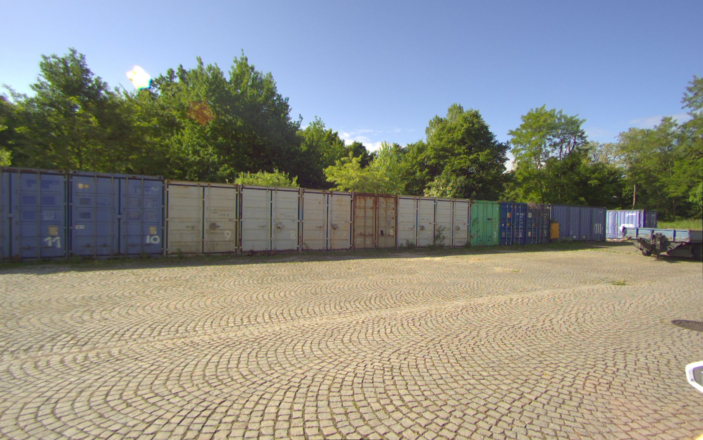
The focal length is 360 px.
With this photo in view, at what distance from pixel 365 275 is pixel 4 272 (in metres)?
8.74

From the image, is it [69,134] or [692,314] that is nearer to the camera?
[692,314]

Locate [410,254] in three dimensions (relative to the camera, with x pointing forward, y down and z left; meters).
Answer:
(15.16, 1.28, -2.38)

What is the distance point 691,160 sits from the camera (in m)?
43.8

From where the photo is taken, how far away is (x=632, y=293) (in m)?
7.91

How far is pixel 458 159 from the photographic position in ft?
131

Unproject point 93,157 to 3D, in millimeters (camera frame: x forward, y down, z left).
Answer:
(28790, -4981, 20840)

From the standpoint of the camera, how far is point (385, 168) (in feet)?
82.1

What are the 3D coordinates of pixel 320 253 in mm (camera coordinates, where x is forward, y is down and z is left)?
(14547, 1190, 1353)

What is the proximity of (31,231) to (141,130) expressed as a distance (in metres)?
20.1

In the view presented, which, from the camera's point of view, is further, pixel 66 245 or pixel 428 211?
pixel 428 211

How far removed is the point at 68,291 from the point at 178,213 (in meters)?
5.71

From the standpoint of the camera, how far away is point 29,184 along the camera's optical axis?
10.4 meters

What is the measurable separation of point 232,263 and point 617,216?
34248mm

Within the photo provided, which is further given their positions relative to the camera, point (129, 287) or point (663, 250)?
point (663, 250)

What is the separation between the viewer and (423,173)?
149 feet

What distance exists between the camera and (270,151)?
36.8 metres

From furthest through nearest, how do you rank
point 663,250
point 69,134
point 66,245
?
point 69,134 → point 663,250 → point 66,245

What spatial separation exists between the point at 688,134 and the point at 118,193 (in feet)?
177

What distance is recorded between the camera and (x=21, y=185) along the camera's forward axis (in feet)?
33.7

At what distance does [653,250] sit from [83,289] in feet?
78.7

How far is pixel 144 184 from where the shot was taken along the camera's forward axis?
11.8 m

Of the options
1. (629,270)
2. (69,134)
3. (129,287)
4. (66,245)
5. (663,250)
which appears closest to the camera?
(129,287)
